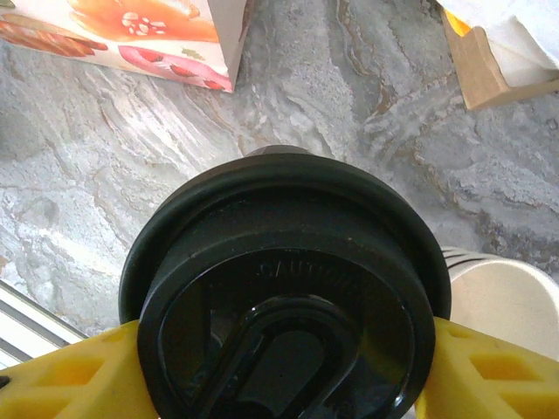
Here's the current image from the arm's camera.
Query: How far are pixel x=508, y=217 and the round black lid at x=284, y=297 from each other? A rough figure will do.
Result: 0.36 metres
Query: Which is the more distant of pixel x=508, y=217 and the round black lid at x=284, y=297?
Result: pixel x=508, y=217
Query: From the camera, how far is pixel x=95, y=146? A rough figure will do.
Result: 0.32 metres
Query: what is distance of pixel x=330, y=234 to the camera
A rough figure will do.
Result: 0.07 metres
